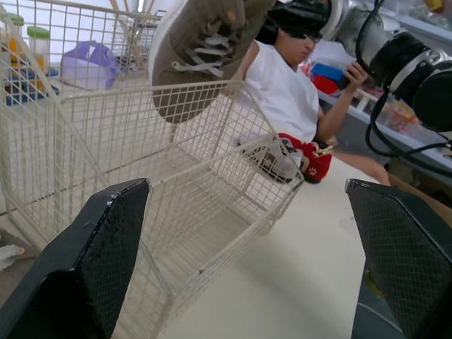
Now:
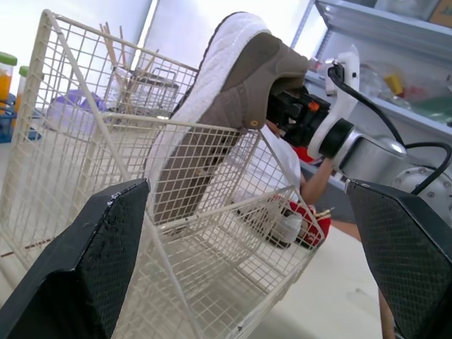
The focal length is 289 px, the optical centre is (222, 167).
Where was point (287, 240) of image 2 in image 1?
[288, 174]
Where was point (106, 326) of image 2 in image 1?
on the gripper
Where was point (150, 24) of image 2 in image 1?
out of view
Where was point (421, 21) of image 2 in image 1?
out of view
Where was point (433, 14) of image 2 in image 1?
out of view
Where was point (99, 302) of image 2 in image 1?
on the gripper
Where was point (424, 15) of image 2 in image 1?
out of view
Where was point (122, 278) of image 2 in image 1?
on the gripper
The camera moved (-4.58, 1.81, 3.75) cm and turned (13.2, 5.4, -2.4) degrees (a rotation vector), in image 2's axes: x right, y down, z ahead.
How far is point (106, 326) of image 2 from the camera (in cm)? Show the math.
Same point in image 1: it moves with the camera, so can't triangulate
Depth ≈ 6.6 cm
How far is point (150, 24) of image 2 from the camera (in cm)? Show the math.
Same point in image 1: out of view, so can't triangulate
Depth ≈ 100.4 cm
